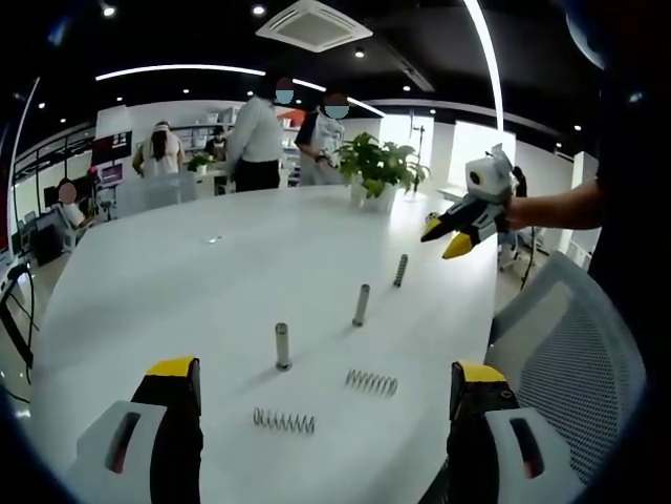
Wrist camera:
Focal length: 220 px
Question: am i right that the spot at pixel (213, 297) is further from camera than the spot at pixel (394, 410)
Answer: yes

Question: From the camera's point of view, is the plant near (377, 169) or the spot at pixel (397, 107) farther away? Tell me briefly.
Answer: Looks like the spot at pixel (397, 107).

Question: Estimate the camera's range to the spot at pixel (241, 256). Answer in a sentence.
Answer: The spot at pixel (241, 256) sits about 42.7 centimeters away.

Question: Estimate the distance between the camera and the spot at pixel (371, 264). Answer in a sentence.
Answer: The camera is 45.1 centimeters from the spot at pixel (371, 264).

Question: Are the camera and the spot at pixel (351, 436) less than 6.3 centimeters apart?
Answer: no

